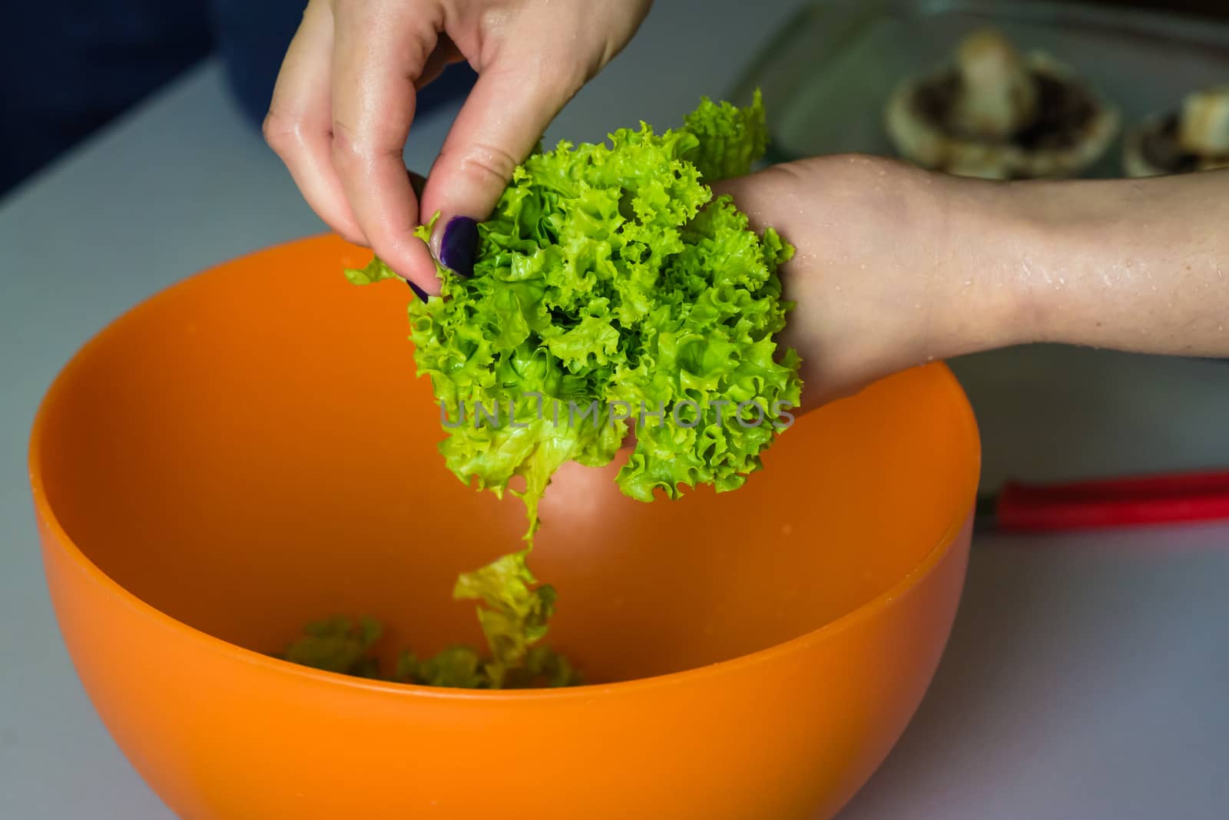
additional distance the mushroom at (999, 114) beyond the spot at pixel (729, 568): 19.7 cm.
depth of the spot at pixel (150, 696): 36.6 cm.
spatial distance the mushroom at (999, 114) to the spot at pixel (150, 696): 41.4 cm.
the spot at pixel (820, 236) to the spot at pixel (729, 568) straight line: 10.3 cm.
